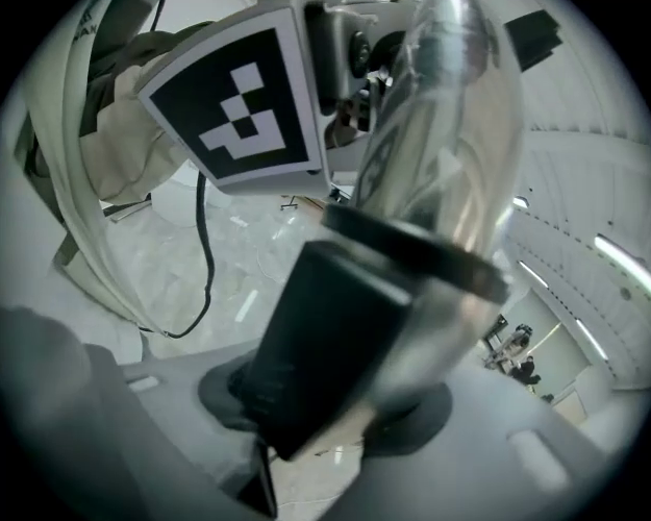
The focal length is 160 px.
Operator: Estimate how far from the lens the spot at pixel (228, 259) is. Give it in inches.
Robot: 50.8 in.
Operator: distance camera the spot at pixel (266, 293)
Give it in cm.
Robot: 126.3 cm.
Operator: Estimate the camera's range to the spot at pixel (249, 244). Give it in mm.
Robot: 1598 mm.
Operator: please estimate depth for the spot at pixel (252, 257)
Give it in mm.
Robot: 1479 mm.
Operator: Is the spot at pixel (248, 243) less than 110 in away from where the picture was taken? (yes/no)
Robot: Yes.
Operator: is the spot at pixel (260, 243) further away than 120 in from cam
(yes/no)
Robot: No.
